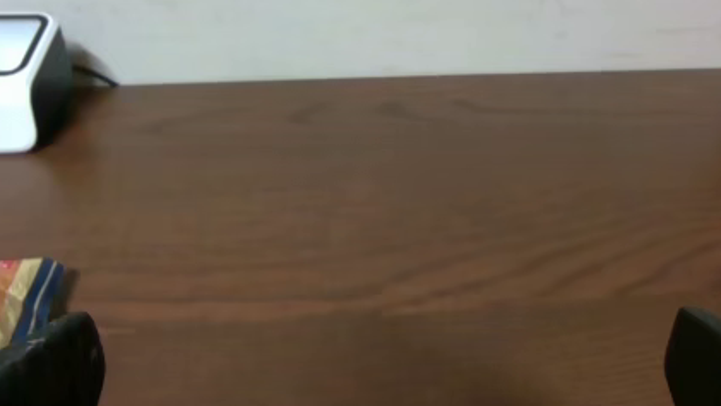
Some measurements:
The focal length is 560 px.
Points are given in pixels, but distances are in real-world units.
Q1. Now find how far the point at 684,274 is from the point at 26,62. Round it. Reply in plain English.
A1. About 0.53 m.

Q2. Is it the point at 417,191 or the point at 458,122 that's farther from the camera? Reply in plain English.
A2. The point at 458,122 sits farther back.

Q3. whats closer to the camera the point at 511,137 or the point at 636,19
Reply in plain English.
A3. Pretty sure it's the point at 511,137.

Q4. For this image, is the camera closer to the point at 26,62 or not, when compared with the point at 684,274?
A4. No.

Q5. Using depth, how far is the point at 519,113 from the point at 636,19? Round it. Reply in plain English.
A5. 0.20 m

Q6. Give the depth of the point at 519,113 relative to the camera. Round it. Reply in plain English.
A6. Maybe 0.53 m.

